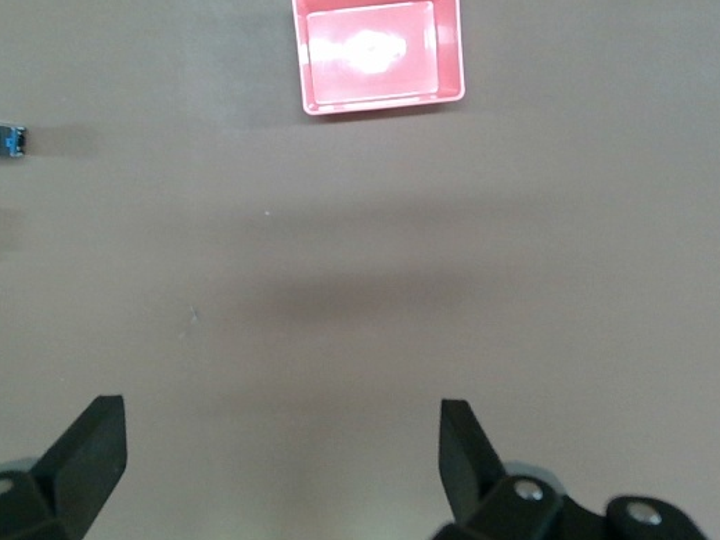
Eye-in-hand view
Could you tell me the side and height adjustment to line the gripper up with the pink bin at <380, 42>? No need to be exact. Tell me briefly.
Roughly 7cm to the right and 19cm up.

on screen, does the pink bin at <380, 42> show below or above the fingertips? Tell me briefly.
The pink bin at <380, 42> appears above the fingertips in the photo.

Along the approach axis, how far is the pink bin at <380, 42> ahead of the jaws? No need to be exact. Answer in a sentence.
I'd say 39cm.

